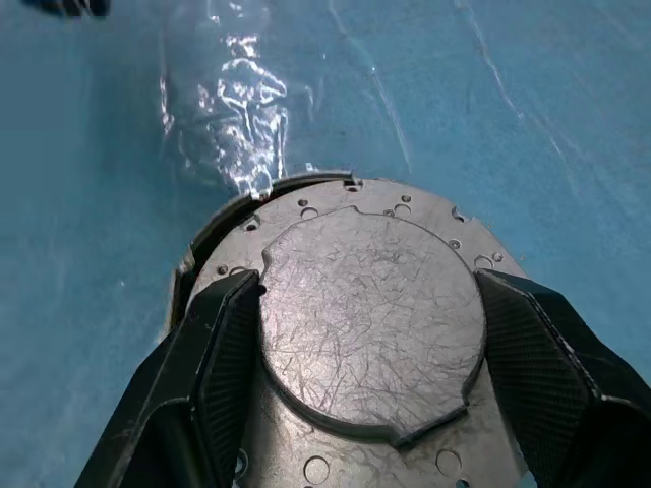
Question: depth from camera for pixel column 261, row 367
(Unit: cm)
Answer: ~9.0 centimeters

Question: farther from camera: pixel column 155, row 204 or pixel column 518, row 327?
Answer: pixel column 155, row 204

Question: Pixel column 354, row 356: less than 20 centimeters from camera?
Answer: yep

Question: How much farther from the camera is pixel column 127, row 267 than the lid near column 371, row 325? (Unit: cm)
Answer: ~7.1 centimeters

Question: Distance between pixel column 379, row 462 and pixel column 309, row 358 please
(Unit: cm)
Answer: ~2.4 centimeters

